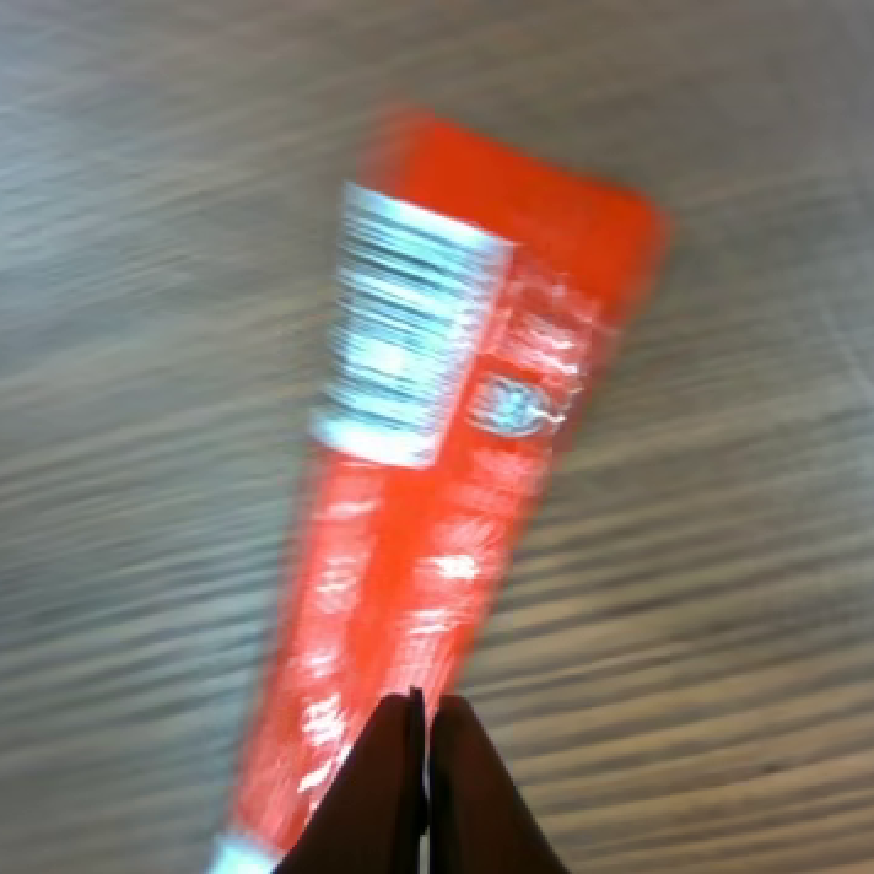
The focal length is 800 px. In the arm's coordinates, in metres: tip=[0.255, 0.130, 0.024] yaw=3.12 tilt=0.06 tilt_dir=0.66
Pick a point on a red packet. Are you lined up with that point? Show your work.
Red packet: pixel (502, 246)
Where the gripper would land: (436, 563)
Gap right in the picture ≈ 0.008 m
Gap up in the picture ≈ 0.049 m
Picture right, in the arm's axes = (cos(yaw), sin(yaw)) = (cos(3.12), sin(3.12)) = (-1.000, 0.022)
Picture up, in the arm's axes = (-sin(yaw), cos(yaw)) = (-0.022, -1.000)
Move = gap right × picture right + gap up × picture up = 0.008 × (-1.000, 0.022) + 0.049 × (-0.022, -1.000) = (-0.009, -0.049) m
Target = tip + move = (0.255, 0.130) + (-0.009, -0.049) = (0.246, 0.081) m
Distance to move = √((-0.009)² + (-0.049)²) = 0.050 m
Lined up (within 0.02 m)? 0.050 ≥ 0.02, so no
